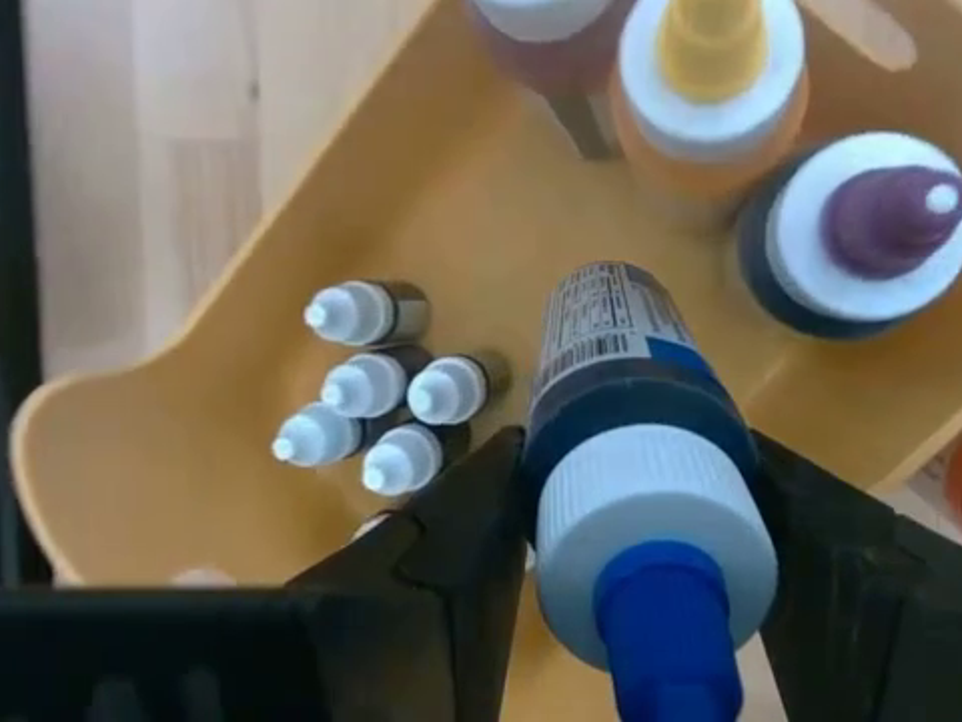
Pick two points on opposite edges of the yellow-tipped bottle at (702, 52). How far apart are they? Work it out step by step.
Actual size ≈ 1.4 cm
Opposite edges: (658, 52), (764, 52)
Size in pixels = 764 − 658 = 106 px
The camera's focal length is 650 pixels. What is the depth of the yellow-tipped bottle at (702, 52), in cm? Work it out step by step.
Distance = focal length × actual size ÷ size in pixels = 650 × 1.4 ÷ 106 = 8.6 cm
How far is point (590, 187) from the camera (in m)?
0.190
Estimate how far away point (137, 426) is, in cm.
16.1
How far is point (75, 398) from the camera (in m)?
0.148
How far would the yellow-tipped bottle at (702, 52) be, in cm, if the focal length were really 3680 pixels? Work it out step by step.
Distance = focal length × actual size ÷ size in pixels = 3680 × 1.4 ÷ 106 = 48.6 cm
